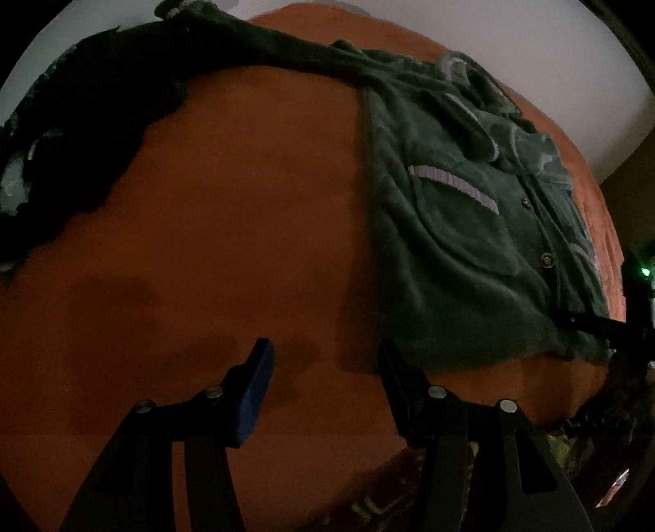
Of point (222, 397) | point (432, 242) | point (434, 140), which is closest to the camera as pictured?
point (222, 397)

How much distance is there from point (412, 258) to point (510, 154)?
298 mm

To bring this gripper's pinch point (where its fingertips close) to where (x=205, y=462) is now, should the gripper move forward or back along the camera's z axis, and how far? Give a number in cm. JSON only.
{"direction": "back", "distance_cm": 8.2}

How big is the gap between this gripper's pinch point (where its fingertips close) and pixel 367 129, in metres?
0.256

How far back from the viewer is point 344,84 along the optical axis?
12.10 inches

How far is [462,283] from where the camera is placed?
0.182 meters

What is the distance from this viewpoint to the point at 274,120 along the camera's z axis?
0.263m

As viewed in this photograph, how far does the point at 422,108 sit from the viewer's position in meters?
0.296

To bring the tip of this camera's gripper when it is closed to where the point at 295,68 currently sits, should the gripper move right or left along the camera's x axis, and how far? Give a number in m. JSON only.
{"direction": "left", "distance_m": 0.051}

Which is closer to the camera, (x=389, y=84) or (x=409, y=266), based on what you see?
(x=409, y=266)

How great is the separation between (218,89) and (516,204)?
46.2 centimetres

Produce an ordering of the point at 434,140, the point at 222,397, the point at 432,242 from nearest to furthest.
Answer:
the point at 222,397
the point at 432,242
the point at 434,140

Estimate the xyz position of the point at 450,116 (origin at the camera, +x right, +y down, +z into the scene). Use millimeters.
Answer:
(177, -224, 272)

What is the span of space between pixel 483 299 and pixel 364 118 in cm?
25.5

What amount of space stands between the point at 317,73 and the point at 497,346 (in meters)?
0.443

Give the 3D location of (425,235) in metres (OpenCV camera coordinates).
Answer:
(0.084, -0.033, 0.199)

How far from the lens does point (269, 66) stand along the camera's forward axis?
1.012 ft

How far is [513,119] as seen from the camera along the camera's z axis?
1.276 ft

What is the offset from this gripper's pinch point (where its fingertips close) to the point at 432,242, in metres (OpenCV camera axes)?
(0.089, -0.061, 0.066)

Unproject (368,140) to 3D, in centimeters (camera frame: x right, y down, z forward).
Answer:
(5.0, -15.5, 25.9)

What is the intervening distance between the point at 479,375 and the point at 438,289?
0.276 ft

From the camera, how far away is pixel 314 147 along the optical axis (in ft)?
0.830

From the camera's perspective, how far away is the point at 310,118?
0.270 meters

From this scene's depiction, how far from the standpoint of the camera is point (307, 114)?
0.272 metres

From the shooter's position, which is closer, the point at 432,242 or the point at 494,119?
the point at 432,242

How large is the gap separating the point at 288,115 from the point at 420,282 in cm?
25.2

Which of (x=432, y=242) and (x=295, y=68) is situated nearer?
(x=432, y=242)
